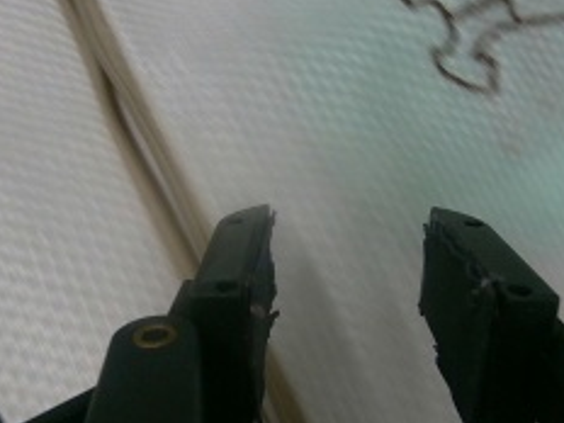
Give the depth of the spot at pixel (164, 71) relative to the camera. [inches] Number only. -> 6.6
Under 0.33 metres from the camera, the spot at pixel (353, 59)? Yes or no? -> Yes
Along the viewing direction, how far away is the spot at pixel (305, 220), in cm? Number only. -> 15.0
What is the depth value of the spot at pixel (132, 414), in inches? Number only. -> 2.3
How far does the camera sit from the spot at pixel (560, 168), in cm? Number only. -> 15.4
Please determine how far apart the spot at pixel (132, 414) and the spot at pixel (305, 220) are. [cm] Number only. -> 9.7
